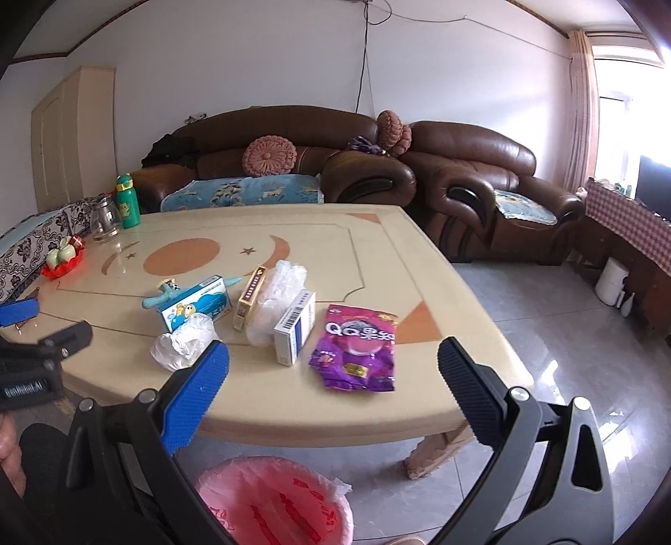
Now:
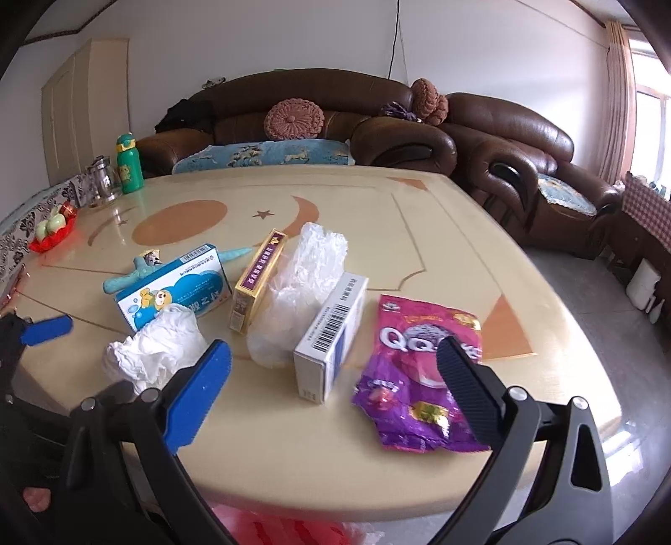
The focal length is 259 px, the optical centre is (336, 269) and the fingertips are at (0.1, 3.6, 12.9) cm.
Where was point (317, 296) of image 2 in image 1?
[287, 304]
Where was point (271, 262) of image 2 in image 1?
[258, 285]
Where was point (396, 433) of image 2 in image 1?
[333, 380]
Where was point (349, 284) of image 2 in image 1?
[303, 295]
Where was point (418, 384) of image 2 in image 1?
[348, 353]
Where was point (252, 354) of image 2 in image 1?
[249, 339]
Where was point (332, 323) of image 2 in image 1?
[293, 315]
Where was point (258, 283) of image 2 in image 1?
[251, 298]
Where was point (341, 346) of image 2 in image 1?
[300, 330]
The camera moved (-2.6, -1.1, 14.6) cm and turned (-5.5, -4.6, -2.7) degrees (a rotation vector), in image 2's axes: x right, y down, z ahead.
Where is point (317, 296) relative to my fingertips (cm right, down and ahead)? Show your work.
Same point in image 1: (287, 304)
Lens distortion: small
Without the rotation = (287, 304) rotated by (5.5, 4.6, 2.7) degrees = (308, 277)
Parallax in y = 277 - 296 = -19 px
Pixels from centre = 277 - 269 = 8 px
Depth = (focal length × move down - pixels from centre × move ahead) / parallax = (259 × (-1.1) - 8 × 14.6) / (-19) = (-284.9 - 116.8) / (-19) = -401.7 / (-19) = 21.1 cm
Right of the camera = (x - centre x) × depth / focal length = (317 - 336) × 21.1 / 259 = -1.5 cm
Down from the camera = (y - centre y) × depth / focal length = (296 - 269) × 21.1 / 259 = 2.2 cm
Offset = (right, down, depth) - fingertips = (-1.5, 2.2, 21.1) - (0.1, 3.6, 12.9) = (-1.6, -1.4, 8.2) cm
Between the fingers? no
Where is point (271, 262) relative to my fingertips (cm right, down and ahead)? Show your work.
Same point in image 1: (258, 285)
Lens distortion: small
Without the rotation = (258, 285) rotated by (5.5, 4.6, 2.7) degrees = (280, 257)
Parallax in x = 280 - 271 = 9 px, too small to triangulate
Depth by eye ≈ 22.2 cm
Right of the camera = (x - centre x) × depth / focal length = (271 - 336) × 22.2 / 259 = -5.6 cm
Down from the camera = (y - centre y) × depth / focal length = (262 - 269) × 22.2 / 259 = -0.6 cm
Offset = (right, down, depth) - fingertips = (-5.6, -0.6, 22.2) - (0.1, 3.6, 12.9) = (-5.7, -4.2, 9.3) cm
Between the fingers? no
